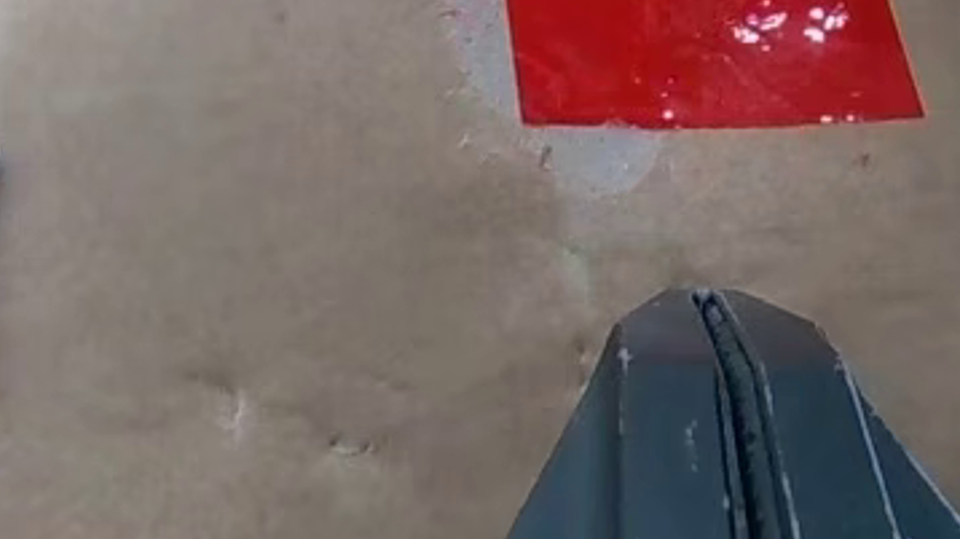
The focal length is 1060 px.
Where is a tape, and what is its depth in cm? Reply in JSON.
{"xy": [709, 12], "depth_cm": 11.5}
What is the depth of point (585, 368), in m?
0.091
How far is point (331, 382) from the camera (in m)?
0.092
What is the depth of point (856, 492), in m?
0.071
